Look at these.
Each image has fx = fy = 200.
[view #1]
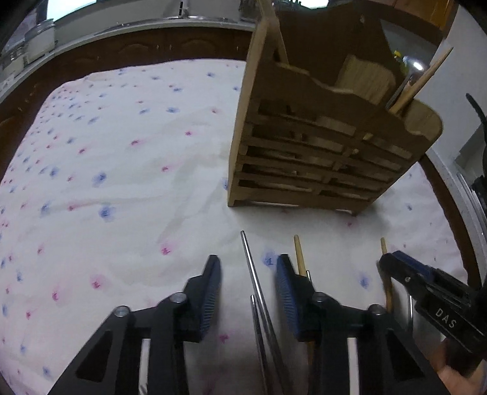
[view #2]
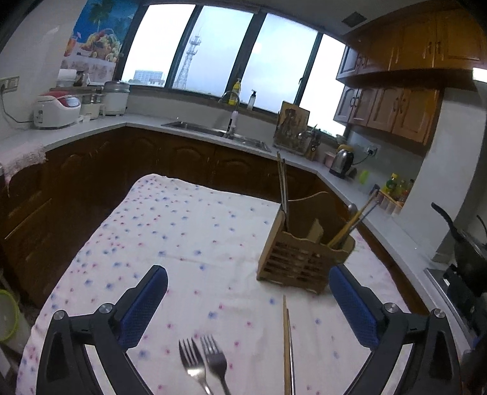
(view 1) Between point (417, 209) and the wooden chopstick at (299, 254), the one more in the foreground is the wooden chopstick at (299, 254).
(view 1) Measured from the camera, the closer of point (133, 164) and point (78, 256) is point (78, 256).
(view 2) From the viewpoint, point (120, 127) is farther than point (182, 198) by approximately 61.5 centimetres.
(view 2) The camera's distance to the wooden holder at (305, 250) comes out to 35.7 centimetres.
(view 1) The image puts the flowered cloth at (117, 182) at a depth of 17.5 centimetres.
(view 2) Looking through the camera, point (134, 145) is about 133.3 centimetres away.
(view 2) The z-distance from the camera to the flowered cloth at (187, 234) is 46.8 centimetres.
